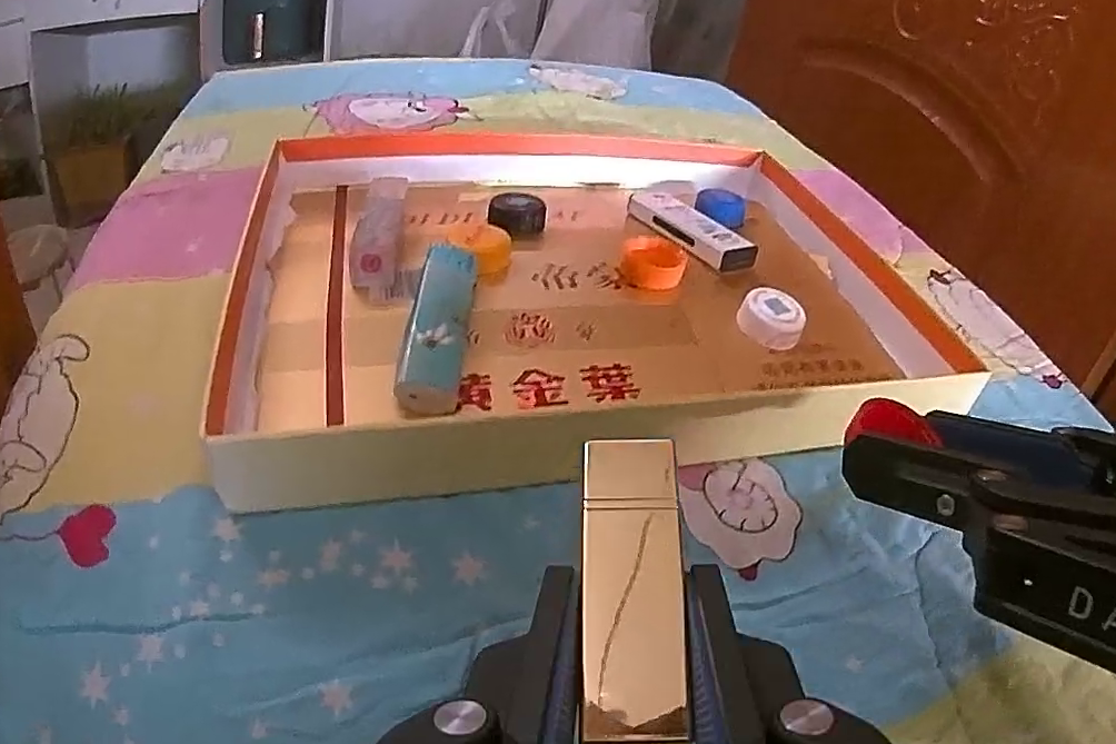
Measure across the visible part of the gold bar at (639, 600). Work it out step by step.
Actual size: about 1.7 cm
Opposite edges: (581, 600), (684, 600)
Size in pixels = 684 - 581 = 103 px
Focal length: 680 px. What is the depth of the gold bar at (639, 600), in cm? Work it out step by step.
Depth = focal length * actual size / size in pixels = 680 * 1.7 / 103 = 11.2 cm
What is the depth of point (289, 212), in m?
0.313
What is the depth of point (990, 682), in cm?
18.9
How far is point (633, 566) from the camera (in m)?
0.115
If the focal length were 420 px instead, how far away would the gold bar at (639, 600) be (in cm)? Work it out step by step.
Depth = focal length * actual size / size in pixels = 420 * 1.7 / 103 = 6.9 cm
